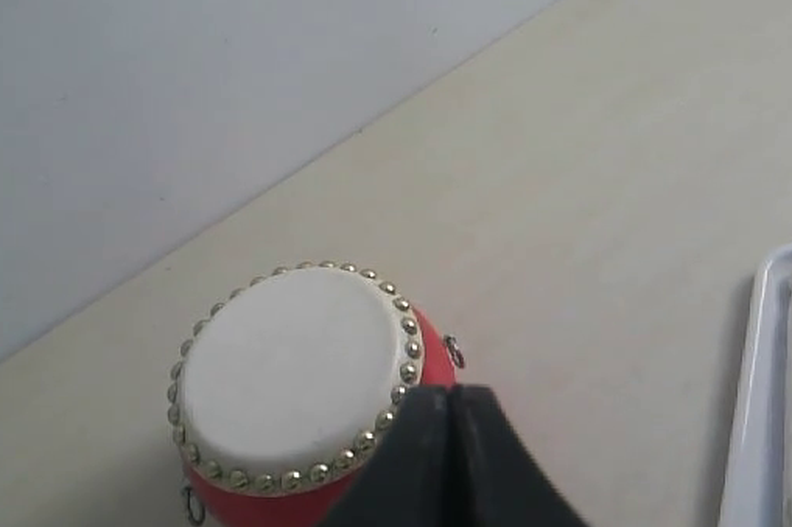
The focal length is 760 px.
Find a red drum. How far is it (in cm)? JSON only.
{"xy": [290, 381], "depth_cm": 35.5}
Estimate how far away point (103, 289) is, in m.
0.57
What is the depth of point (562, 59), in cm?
64.9
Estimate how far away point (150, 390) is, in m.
0.50
